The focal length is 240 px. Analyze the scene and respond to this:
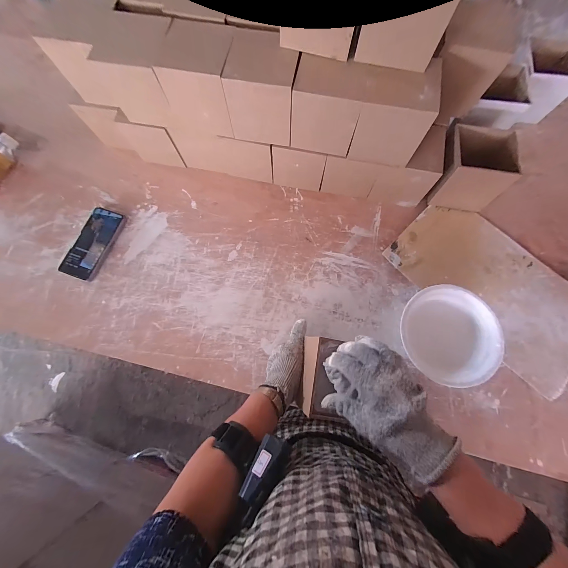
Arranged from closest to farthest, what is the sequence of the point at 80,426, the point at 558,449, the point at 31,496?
the point at 558,449
the point at 31,496
the point at 80,426

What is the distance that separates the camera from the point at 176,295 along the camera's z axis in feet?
1.664

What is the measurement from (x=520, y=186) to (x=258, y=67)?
24.20 inches

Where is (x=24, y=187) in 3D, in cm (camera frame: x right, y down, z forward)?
(-60.5, -22.7, 56.9)

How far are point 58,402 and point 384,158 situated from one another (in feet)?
5.283

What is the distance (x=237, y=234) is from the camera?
544 mm

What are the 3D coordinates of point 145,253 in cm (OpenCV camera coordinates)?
(-30.1, -6.7, 53.0)

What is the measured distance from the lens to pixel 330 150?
457 mm

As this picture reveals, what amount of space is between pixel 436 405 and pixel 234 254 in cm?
49.4

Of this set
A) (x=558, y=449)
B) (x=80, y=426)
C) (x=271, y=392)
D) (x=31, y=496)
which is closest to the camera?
(x=271, y=392)

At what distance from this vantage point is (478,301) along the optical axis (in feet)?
1.438

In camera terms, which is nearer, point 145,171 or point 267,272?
point 267,272

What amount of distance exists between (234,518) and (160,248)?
0.477m

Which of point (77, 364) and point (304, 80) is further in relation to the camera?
point (77, 364)

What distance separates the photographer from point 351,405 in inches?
11.81

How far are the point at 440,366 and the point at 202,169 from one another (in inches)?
25.39

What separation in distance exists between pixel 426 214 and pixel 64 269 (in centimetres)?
78.5

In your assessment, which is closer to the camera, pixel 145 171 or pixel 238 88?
pixel 238 88

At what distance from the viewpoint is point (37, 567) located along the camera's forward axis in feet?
1.737

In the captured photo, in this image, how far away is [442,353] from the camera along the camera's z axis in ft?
1.412

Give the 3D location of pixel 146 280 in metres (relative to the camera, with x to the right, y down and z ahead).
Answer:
(-0.291, -0.008, 0.514)

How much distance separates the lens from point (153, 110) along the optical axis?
1.480 feet

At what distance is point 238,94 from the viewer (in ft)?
1.284
